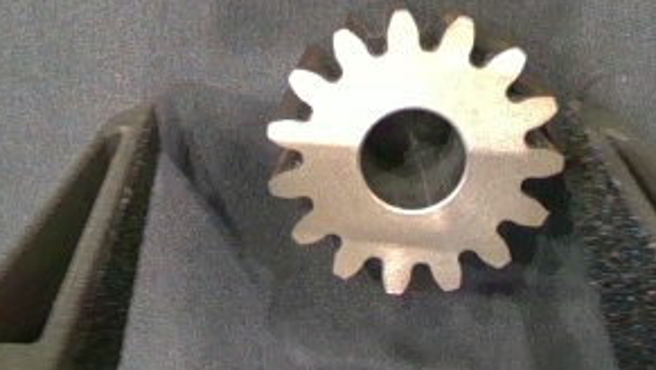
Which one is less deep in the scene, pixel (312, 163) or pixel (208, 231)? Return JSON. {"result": "pixel (312, 163)"}
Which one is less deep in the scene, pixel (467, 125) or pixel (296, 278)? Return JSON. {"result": "pixel (467, 125)"}
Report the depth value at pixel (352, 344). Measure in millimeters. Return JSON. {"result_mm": 143}
